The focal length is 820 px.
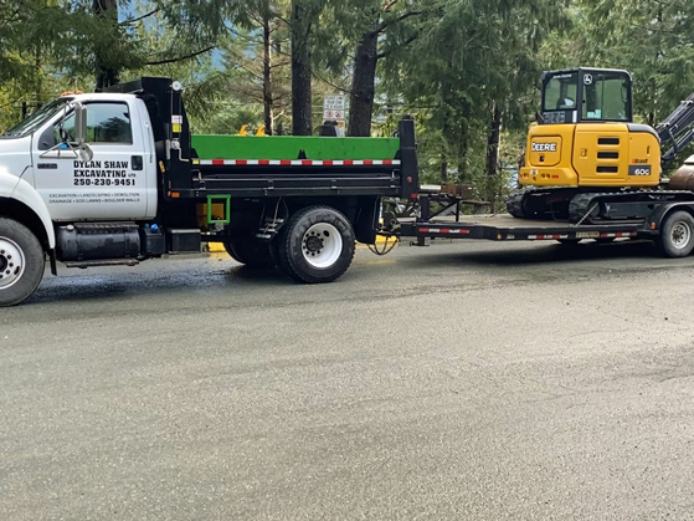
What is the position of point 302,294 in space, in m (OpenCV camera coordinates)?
(-0.52, 0.39, 9.66)

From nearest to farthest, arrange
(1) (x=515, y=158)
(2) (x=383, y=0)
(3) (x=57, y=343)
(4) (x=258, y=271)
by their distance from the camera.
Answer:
(3) (x=57, y=343), (4) (x=258, y=271), (2) (x=383, y=0), (1) (x=515, y=158)

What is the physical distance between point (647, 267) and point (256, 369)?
7.79m

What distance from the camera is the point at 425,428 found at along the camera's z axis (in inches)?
201

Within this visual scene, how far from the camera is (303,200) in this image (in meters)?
10.6

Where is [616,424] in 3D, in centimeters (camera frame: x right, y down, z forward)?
(170, 103, 522)

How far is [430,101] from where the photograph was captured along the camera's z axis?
63.3 ft

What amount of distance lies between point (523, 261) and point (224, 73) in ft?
20.4

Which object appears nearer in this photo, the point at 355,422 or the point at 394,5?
the point at 355,422

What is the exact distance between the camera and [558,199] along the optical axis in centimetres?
1384

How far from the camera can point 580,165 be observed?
13.2m

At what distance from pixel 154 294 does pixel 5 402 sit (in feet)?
13.2

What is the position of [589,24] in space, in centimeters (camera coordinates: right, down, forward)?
(662, -645, 2260)

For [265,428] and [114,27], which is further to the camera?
[114,27]

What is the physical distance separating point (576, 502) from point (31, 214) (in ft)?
22.3

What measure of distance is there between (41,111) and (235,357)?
4.47 metres

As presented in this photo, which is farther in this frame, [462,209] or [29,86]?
[462,209]

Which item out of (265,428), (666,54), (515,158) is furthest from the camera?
(515,158)

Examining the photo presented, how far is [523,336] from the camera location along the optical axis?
297 inches

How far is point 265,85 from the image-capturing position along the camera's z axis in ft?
85.5

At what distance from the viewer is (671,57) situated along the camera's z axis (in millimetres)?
20521

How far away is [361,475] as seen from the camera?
4380 millimetres

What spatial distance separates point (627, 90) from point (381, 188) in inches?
213
